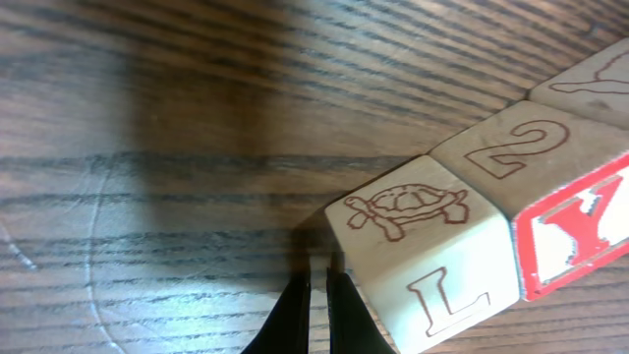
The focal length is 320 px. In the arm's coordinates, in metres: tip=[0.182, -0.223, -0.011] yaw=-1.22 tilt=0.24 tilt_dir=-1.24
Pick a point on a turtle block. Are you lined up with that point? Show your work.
Turtle block: at (423, 250)
Where the gripper would land: (311, 285)
Error right in the picture ≈ 0.018 m
Error up in the picture ≈ 0.031 m
Picture right, in the arm's axes = (cos(yaw), sin(yaw)) = (cos(-1.22), sin(-1.22)) = (0.344, -0.939)
Picture up, in the arm's axes = (-sin(yaw), cos(yaw)) = (0.939, 0.344)
Move = error right × picture right + error up × picture up = 0.018 × (0.344, -0.939) + 0.031 × (0.939, 0.344) = (0.035, -0.006) m
Target = tip + move = (0.182, -0.223) + (0.035, -0.006) = (0.217, -0.229) m
Length of the move = √(0.035² + (-0.006)²) = 0.036 m
Lined up (within 0.02 m)? 0.036 ≥ 0.02, so no
